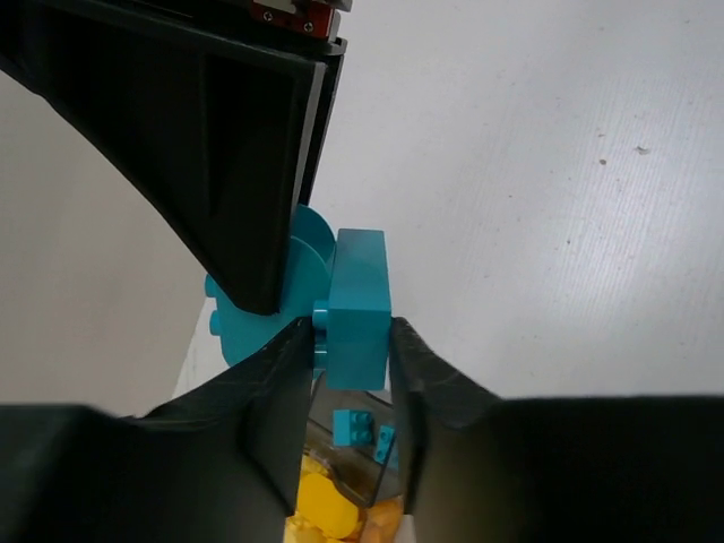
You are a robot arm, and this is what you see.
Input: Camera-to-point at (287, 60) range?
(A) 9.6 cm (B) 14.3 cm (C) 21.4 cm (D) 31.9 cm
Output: (A) 9.6 cm
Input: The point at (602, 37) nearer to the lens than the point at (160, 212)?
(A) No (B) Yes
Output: (A) No
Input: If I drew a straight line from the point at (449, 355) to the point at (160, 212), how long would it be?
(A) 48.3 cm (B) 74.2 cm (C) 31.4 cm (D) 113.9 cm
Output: (C) 31.4 cm
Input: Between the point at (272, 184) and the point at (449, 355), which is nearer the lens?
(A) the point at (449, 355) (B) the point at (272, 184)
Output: (B) the point at (272, 184)
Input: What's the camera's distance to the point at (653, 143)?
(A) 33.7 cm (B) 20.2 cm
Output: (A) 33.7 cm
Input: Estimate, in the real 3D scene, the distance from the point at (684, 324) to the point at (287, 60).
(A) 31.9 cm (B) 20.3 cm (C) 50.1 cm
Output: (A) 31.9 cm
